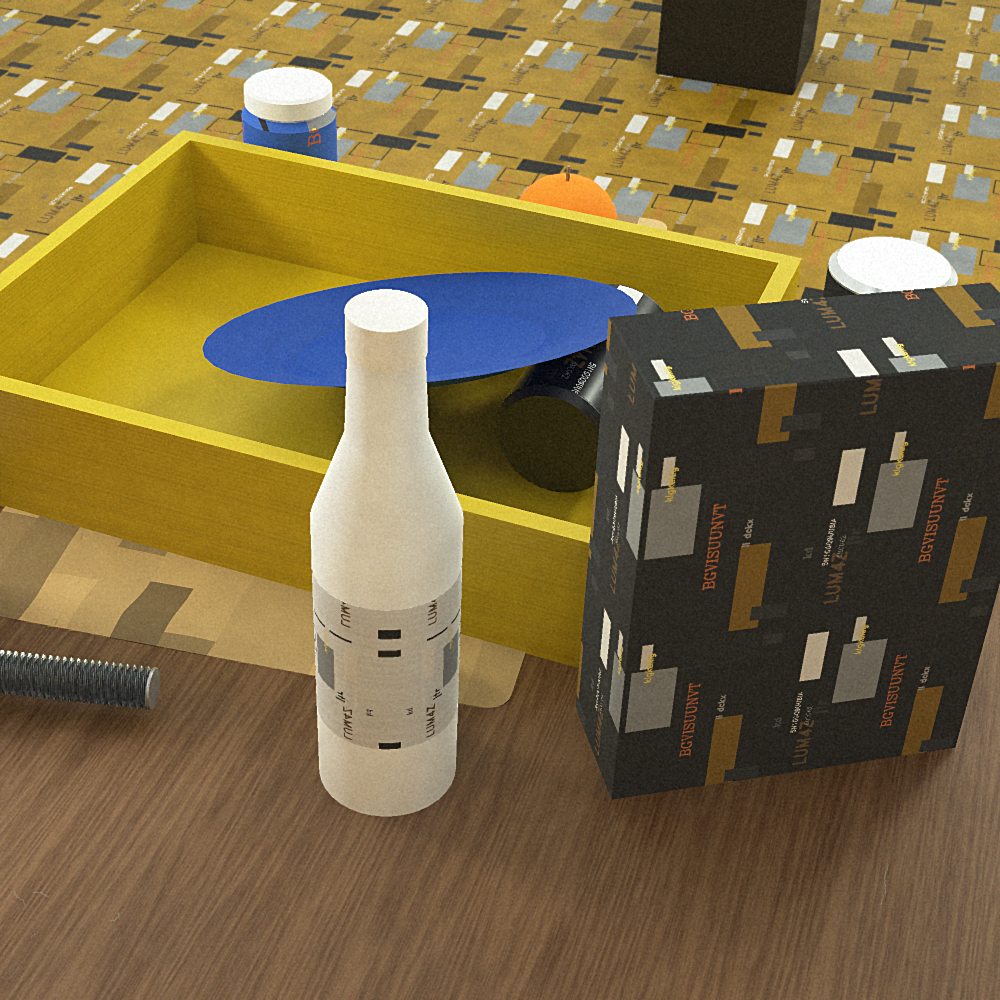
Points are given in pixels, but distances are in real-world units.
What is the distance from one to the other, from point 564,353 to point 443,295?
0.18 m

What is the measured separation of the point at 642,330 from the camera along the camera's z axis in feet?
2.18

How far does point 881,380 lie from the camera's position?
2.119 feet

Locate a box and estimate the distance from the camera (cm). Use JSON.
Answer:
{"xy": [790, 535], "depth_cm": 68.2}

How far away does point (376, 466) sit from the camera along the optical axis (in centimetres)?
64.5

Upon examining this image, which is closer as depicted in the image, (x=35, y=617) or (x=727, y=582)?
(x=727, y=582)

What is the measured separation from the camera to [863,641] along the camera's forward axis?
0.73m

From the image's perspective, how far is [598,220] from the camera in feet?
3.35

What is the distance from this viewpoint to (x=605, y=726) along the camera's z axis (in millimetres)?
746

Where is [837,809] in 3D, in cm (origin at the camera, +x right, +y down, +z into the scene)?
(14.6, 13.4, 75.1)

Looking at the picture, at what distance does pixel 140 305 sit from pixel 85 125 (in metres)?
1.90

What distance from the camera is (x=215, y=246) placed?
3.698ft

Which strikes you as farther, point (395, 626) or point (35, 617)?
point (35, 617)

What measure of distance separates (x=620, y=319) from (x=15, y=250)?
199.8 cm

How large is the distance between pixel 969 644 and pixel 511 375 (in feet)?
1.18

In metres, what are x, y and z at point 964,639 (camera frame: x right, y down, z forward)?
(0.199, 0.060, 0.742)

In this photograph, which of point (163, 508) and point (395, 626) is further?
point (163, 508)

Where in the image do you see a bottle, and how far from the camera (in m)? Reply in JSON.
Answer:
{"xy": [386, 576], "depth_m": 0.660}

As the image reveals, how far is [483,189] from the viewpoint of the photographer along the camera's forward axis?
2.71 m
